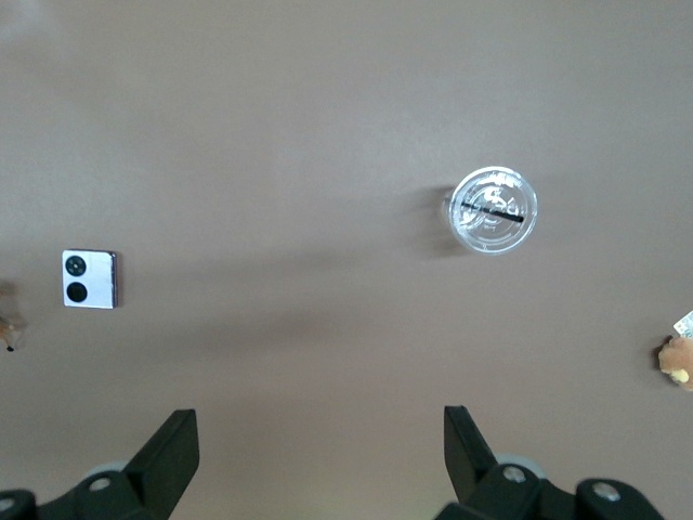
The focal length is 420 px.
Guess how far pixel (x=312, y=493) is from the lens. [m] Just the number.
0.677
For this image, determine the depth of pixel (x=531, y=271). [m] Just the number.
0.614
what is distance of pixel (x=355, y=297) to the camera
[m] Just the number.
0.627
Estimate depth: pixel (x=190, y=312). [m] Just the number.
0.637
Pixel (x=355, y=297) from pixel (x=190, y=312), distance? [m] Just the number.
0.254
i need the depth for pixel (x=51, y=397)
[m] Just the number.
0.664
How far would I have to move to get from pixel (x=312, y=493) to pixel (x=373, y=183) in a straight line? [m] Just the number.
0.504
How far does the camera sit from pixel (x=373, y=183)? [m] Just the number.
0.602
